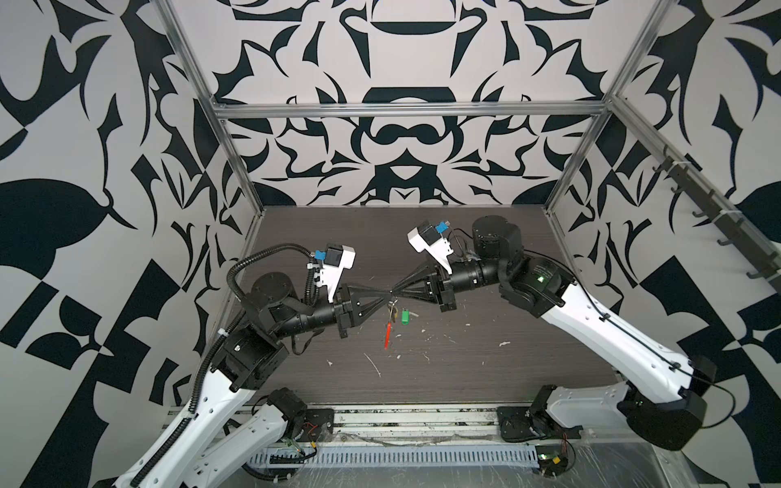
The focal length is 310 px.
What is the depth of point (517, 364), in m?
0.84
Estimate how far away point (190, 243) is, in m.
0.88
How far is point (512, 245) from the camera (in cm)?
46.0
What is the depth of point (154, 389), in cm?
72.1
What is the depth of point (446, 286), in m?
0.49
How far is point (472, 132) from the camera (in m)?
1.03
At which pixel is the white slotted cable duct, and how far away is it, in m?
(262, 455), 0.716 m
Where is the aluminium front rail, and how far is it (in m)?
(386, 422), 0.761 m
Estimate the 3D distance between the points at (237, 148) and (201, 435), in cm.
91.4
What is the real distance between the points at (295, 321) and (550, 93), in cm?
97.1
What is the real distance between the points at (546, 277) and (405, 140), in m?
0.74
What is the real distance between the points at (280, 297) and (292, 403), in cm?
36.7
